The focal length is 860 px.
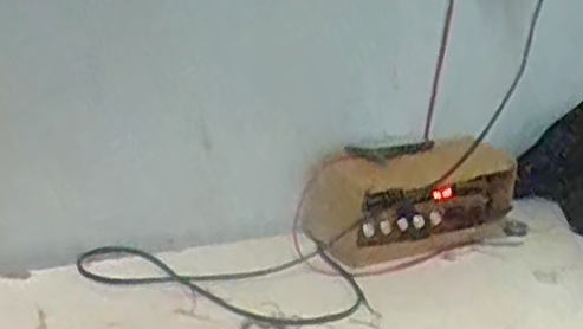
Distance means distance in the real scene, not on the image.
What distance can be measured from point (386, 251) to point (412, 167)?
3.02 inches

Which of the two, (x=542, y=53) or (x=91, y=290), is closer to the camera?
(x=91, y=290)

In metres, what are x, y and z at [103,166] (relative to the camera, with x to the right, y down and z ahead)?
(-0.145, 0.001, 0.662)

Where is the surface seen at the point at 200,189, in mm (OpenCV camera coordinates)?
(-81, 23, 766)

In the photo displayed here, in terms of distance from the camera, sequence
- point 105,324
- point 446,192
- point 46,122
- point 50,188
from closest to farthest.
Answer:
point 46,122
point 105,324
point 50,188
point 446,192

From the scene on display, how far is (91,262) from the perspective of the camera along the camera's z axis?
2.259 ft

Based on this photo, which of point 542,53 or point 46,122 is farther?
point 542,53

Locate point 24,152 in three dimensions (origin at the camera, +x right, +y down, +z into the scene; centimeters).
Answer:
(-18.7, -0.9, 60.2)

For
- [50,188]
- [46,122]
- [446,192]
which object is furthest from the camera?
[446,192]

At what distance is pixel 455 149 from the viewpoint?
0.77m

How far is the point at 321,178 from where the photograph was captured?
739 mm

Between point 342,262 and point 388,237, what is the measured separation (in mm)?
53

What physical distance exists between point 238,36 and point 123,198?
0.742 ft

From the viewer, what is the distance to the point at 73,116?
1.816ft

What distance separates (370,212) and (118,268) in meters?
0.21

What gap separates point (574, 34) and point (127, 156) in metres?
0.44

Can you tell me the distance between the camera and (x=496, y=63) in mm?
790

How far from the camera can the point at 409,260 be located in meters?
0.76

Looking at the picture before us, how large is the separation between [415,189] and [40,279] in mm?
323

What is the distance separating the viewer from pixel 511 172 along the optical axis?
2.599ft

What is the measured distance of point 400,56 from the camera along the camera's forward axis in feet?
2.46

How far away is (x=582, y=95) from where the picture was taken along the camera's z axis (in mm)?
857

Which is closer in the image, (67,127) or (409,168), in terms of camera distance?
(67,127)
